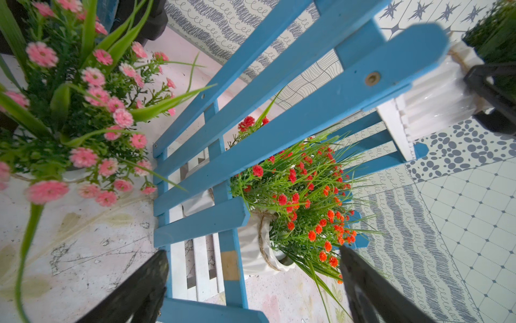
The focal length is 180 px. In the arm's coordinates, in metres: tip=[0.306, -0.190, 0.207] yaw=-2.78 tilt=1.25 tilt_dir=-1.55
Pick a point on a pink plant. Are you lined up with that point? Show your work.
Pink plant: at (47, 191)
Where the gripper would land, going straight down: (135, 281)
Gap right in the image ≈ -0.088 m
Gap up in the image ≈ 0.016 m
Image right, in the arm's axes = (cos(yaw), sin(yaw)) = (cos(-2.78), sin(-2.78)) = (-0.935, -0.354)
Image up, in the arm's axes = (-sin(yaw), cos(yaw)) = (0.354, -0.935)
Move = gap right × image right + gap up × image up = -0.088 × (-0.935, -0.354) + 0.016 × (0.354, -0.935) = (0.088, 0.016) m
Target = tip + move = (0.306, -0.190) + (0.088, 0.016) = (0.394, -0.174) m
Distance to move = √(0.088² + 0.016²) = 0.089 m
Lined up (within 0.02 m)? 0.089 ≥ 0.02, so no
